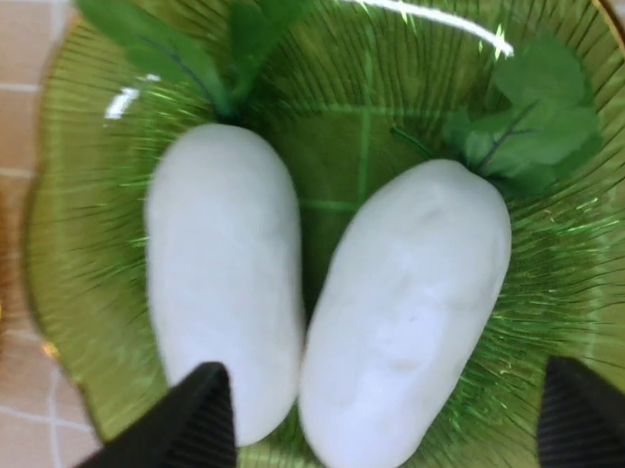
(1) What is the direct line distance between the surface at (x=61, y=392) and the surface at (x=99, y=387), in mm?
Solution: 50 millimetres or so.
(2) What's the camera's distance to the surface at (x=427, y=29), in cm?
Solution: Approximately 20.9 centimetres.
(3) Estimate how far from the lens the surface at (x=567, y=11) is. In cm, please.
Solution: Maybe 18.9 centimetres.
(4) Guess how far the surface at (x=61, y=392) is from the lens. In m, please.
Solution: It's roughly 0.299 metres from the lens.
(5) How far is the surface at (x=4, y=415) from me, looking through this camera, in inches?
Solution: It's roughly 12.3 inches from the lens.
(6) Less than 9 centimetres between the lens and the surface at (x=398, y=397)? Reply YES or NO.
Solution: NO.
